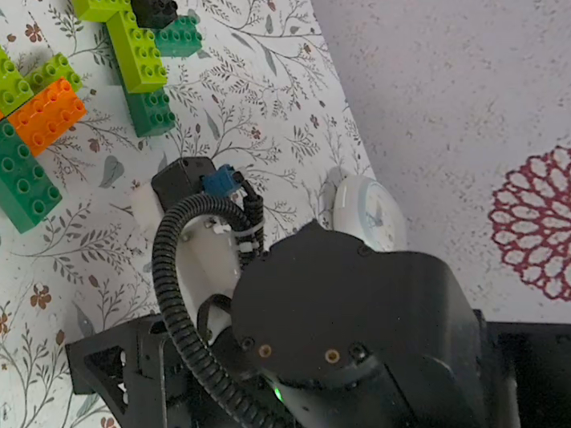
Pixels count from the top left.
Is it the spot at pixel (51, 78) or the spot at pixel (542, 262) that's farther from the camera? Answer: the spot at pixel (542, 262)
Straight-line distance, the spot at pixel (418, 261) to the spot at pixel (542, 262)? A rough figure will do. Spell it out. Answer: twenty-five inches
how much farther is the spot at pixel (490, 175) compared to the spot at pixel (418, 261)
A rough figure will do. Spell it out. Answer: twenty-four inches
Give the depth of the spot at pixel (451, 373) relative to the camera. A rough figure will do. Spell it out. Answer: seven inches
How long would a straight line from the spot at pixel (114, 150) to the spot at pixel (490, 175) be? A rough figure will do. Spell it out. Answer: twenty-one inches
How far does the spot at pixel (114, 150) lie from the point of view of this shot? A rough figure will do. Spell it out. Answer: seventeen inches
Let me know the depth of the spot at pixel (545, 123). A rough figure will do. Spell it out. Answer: thirty-one inches
